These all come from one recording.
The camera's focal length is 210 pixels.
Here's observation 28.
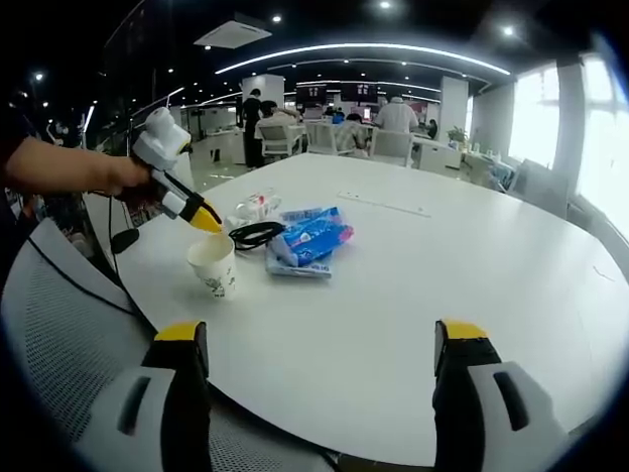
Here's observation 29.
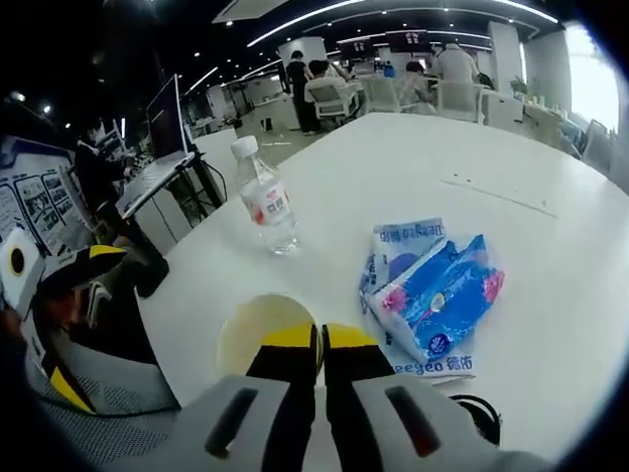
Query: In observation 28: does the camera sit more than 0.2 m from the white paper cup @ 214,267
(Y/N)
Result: Y
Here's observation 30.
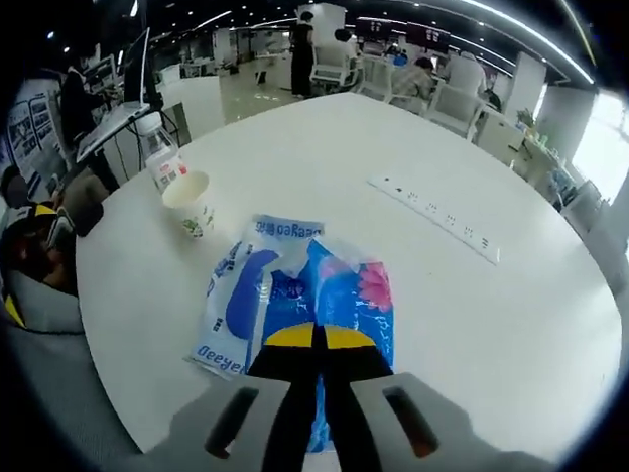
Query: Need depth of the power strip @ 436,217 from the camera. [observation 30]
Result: 0.33 m
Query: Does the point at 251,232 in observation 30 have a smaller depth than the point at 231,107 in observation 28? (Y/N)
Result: Y
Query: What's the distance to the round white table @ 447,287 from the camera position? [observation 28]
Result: 0.30 m
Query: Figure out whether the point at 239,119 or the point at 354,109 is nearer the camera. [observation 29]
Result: the point at 354,109
